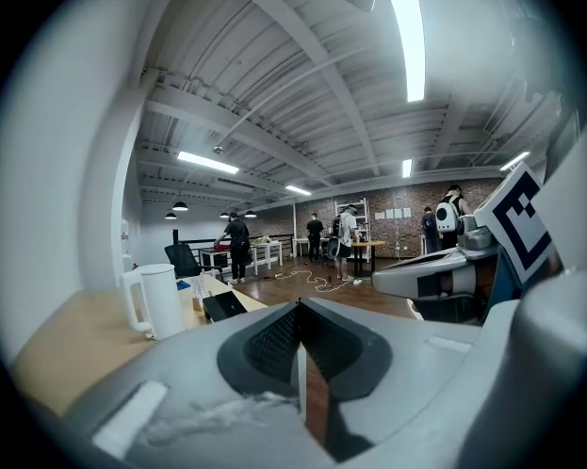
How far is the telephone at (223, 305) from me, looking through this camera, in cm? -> Depth: 43.7 cm.
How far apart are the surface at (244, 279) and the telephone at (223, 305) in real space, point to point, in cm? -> Roughly 283.7 cm in a straight line.
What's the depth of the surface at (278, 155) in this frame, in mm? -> Roughly 2628 mm.
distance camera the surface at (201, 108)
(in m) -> Roughly 1.304 m from the viewpoint.
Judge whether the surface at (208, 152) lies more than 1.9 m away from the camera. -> Yep.
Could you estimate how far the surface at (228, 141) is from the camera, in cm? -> 246.3 cm or so.
